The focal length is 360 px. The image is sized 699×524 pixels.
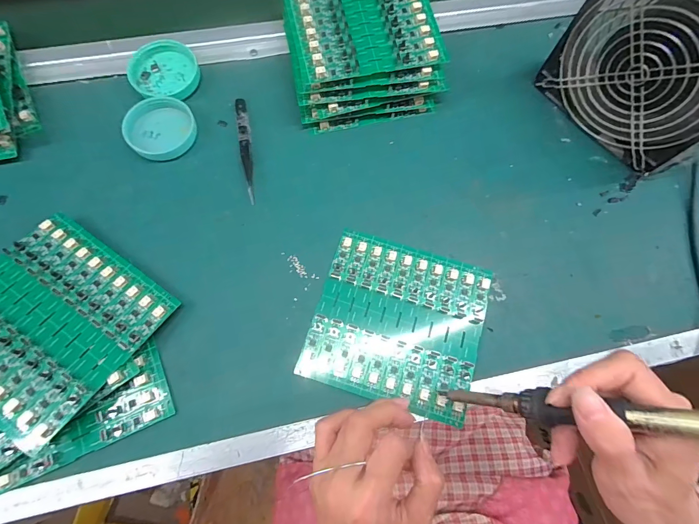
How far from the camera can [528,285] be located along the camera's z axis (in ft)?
1.07

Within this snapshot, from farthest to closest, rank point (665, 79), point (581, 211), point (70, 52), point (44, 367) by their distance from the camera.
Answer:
point (70, 52) → point (581, 211) → point (665, 79) → point (44, 367)

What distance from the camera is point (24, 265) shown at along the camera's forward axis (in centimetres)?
28.8

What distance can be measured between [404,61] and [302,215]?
169mm

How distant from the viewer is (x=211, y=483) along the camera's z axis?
2.933ft

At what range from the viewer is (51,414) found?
10.06 inches

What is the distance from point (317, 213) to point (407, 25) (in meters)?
0.20

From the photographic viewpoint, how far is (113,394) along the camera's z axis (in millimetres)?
279

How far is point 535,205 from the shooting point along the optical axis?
35.0cm

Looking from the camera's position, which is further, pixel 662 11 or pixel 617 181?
pixel 617 181

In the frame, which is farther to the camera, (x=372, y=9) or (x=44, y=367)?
(x=372, y=9)

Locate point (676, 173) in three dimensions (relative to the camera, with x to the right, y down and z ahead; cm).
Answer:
(32.2, -8.7, 35.4)

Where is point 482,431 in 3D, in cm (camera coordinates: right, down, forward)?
(15.6, 19.9, 42.2)

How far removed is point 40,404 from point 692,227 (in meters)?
0.57

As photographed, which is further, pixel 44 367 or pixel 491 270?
pixel 491 270

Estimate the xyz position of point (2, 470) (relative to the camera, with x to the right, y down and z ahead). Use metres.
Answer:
(-0.250, 0.150, 0.258)

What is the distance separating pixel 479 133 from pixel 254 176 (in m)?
0.23

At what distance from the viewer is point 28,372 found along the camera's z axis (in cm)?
26.4

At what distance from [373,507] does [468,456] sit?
0.24 meters

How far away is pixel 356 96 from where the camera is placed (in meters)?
0.34

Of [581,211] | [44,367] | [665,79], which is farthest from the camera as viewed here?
[581,211]

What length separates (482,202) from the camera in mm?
354

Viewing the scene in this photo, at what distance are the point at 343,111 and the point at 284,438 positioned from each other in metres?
0.30
